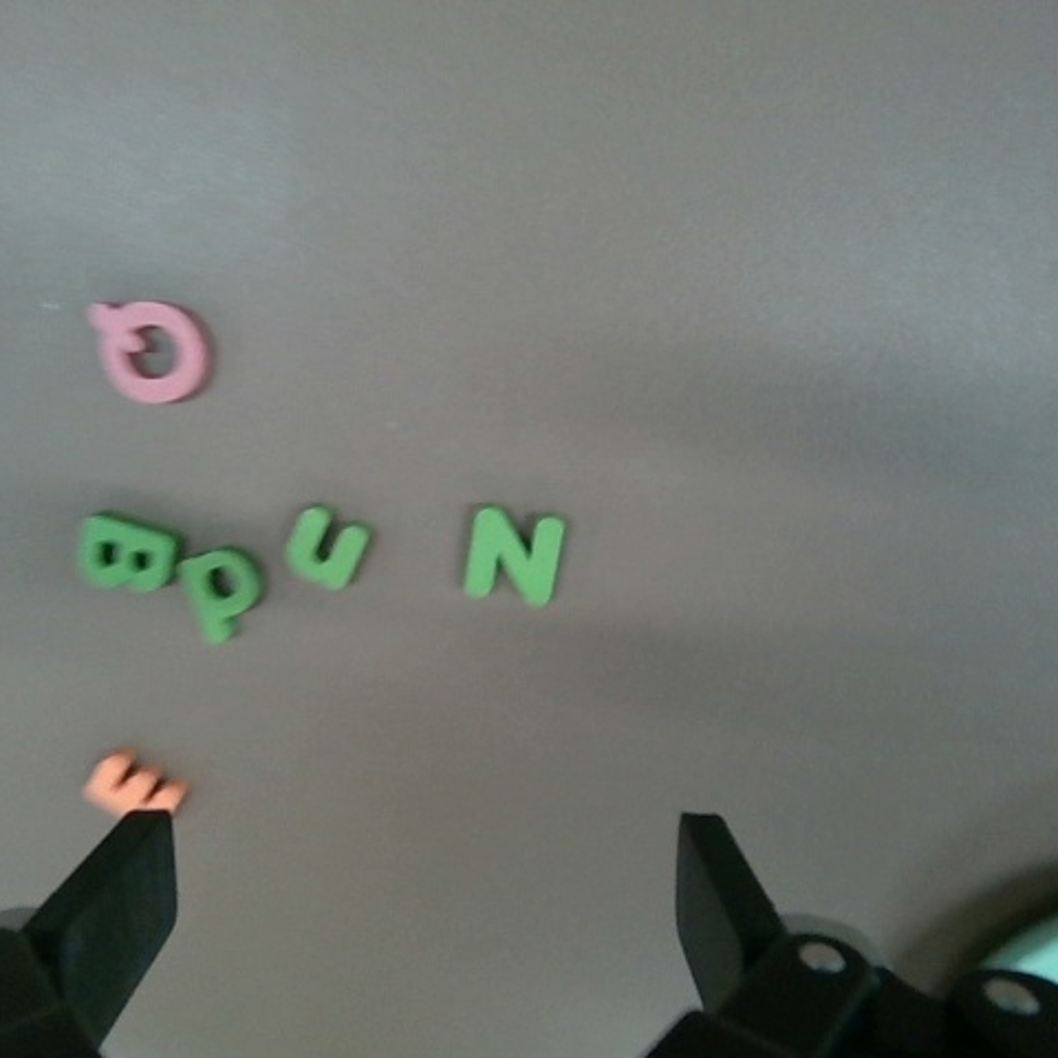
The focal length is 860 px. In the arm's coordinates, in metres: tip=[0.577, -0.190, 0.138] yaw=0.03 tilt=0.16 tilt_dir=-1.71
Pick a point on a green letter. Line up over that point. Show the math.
Green letter: at (499, 549)
Spot straight below the gripper: (460, 611)
Offset right in the image ≈ 0.014 m
Offset up in the image ≈ 0.024 m
Image right, in the arm's axes = (cos(yaw), sin(yaw)) = (cos(0.03), sin(0.03)) = (1.000, 0.030)
Image up, in the arm's axes = (-sin(yaw), cos(yaw)) = (-0.030, 1.000)
Move = offset right × image right + offset up × image up = 0.014 × (1.000, 0.030) + 0.024 × (-0.030, 1.000) = (0.013, 0.024) m
Target = tip + move = (0.577, -0.190) + (0.013, 0.024) = (0.590, -0.166) m
Length of the move = √(0.013² + 0.024²) = 0.027 m
Lined up to begin with (within 0.02 m)? 0.027 ≥ 0.02, so no
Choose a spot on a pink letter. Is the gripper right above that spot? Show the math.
Pink letter: at (122, 325)
Spot straight below the gripper: (460, 611)
Offset right in the image ≈ -0.106 m
Offset up in the image ≈ 0.102 m
Image right, in the arm's axes = (cos(yaw), sin(yaw)) = (cos(0.03), sin(0.03)) = (1.000, 0.030)
Image up, in the arm's axes = (-sin(yaw), cos(yaw)) = (-0.030, 1.000)
Move = offset right × image right + offset up × image up = -0.106 × (1.000, 0.030) + 0.102 × (-0.030, 1.000) = (-0.109, 0.099) m
Target = tip + move = (0.577, -0.190) + (-0.109, 0.099) = (0.468, -0.091) m
Length of the move = √((-0.109)² + 0.099²) = 0.147 m
Lined up (within 0.02 m)? 0.147 ≥ 0.02, so no
